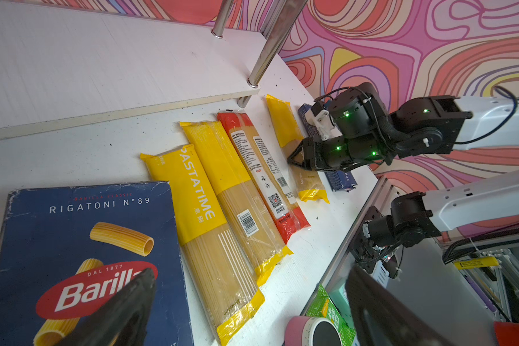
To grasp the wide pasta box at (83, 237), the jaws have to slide left.
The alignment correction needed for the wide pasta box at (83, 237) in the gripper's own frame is 16 cm left and 5 cm down.
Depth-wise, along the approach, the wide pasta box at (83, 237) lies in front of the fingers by 8 cm.
